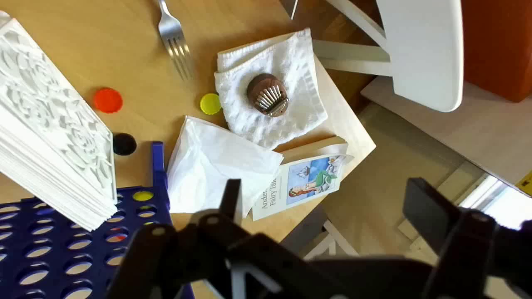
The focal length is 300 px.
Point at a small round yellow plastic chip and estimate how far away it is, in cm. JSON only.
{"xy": [211, 104], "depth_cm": 44.3}
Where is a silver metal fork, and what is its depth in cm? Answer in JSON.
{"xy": [174, 39], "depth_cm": 37.8}
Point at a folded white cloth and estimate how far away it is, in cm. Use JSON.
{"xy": [232, 93], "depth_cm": 42.8}
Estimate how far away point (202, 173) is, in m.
0.482
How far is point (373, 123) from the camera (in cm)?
151.5
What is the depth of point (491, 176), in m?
1.107
